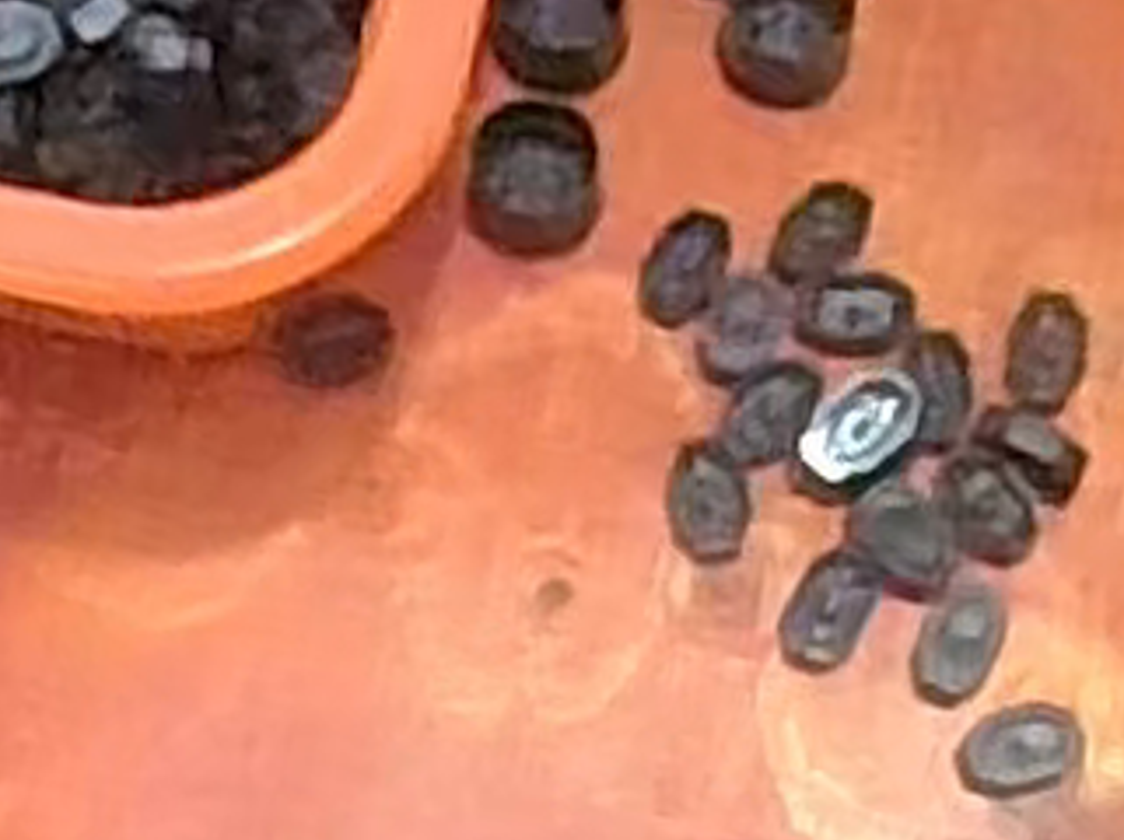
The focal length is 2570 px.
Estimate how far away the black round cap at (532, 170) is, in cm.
47.8
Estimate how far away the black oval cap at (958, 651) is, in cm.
45.7
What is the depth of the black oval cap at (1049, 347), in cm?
47.7
